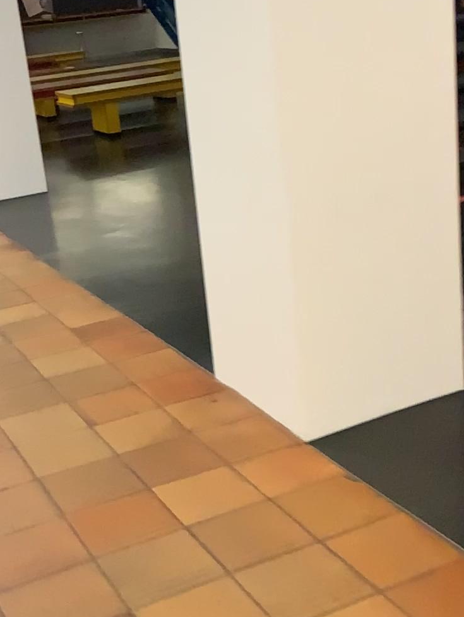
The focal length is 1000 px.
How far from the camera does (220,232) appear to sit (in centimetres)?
317

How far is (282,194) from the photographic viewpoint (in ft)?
8.96

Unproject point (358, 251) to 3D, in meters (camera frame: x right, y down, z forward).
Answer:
(0.36, -0.17, 2.92)

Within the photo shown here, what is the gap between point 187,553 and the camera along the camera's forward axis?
8.02 ft

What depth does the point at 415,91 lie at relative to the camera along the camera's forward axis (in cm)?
285

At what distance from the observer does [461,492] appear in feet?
8.56

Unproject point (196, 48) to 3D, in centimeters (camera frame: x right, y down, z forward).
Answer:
(-10, -78, 296)

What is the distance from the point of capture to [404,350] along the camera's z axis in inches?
122

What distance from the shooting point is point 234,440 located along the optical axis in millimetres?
3028

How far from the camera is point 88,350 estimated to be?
3.87 metres

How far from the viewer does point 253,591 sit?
227 cm

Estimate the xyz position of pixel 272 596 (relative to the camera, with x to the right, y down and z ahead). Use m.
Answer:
(0.09, 0.64, 2.25)
